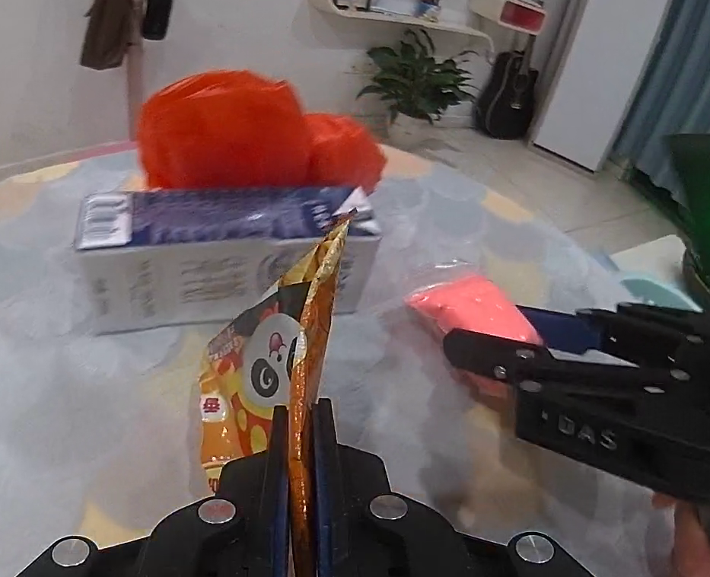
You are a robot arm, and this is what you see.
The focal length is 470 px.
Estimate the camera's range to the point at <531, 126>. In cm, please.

~256.0 cm

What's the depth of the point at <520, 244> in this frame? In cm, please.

~33.1 cm

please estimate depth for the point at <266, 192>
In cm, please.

~20.8 cm

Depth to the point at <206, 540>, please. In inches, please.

~2.5 in

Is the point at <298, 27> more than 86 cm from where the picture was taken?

Yes

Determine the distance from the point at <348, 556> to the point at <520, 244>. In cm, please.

~30.1 cm

